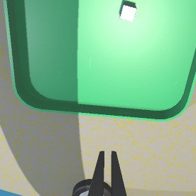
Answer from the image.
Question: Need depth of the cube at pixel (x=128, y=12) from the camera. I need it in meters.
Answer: That's 0.348 meters.

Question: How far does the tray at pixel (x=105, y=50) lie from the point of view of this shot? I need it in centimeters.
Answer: I'd say 39.7 centimeters.

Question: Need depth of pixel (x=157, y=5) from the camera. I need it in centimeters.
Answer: I'd say 35.8 centimeters.

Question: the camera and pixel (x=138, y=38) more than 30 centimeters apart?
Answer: yep

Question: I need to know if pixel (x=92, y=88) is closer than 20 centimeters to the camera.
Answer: nope

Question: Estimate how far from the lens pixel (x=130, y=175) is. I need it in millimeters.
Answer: Roughly 536 millimeters from the viewpoint.

